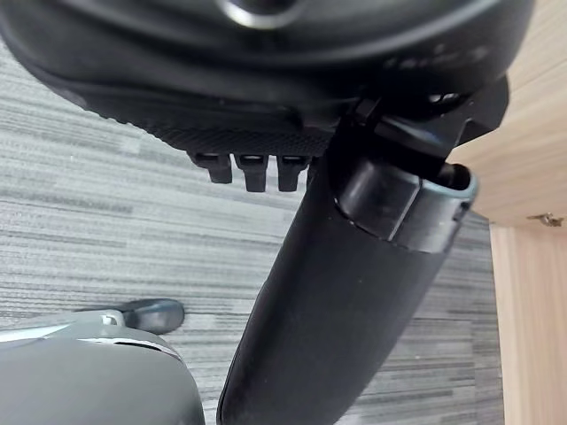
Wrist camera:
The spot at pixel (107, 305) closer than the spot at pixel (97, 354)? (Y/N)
N.
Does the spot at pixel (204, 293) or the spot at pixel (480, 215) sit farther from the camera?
spot at pixel (480, 215)
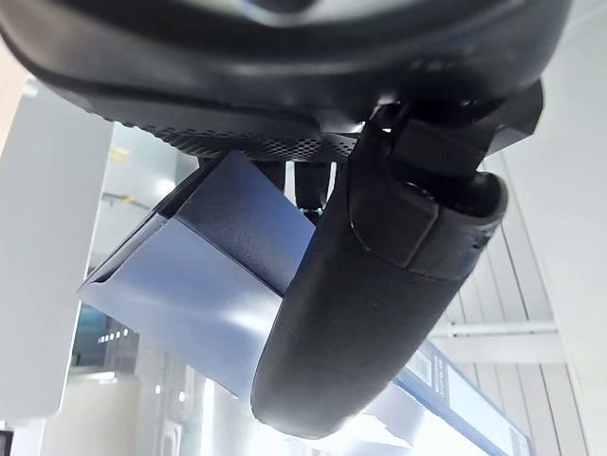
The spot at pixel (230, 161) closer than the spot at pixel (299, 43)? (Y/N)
N.
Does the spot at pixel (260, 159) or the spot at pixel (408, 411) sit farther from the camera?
spot at pixel (408, 411)
